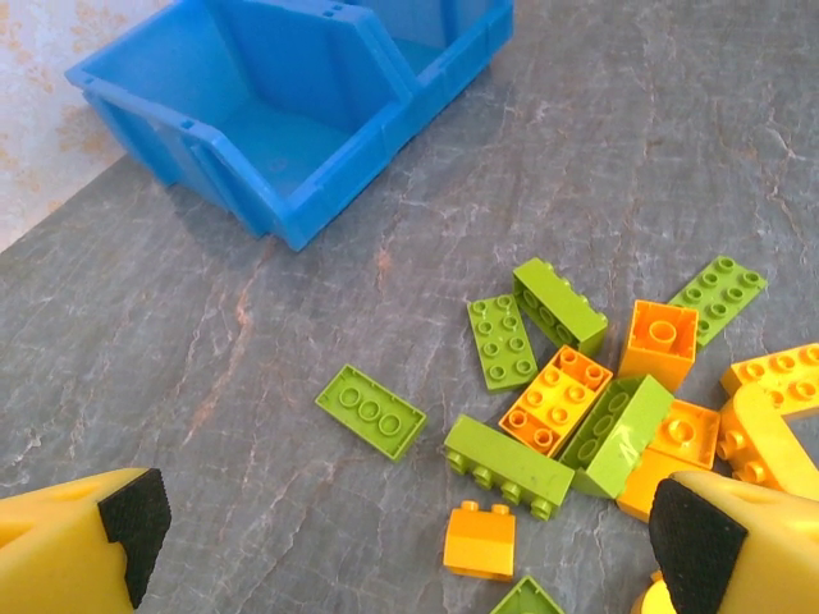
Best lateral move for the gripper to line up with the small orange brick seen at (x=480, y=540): right.
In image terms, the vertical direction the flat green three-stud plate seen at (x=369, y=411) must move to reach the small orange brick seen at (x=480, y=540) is down.
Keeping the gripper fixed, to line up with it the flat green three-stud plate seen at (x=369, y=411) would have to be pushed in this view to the right.
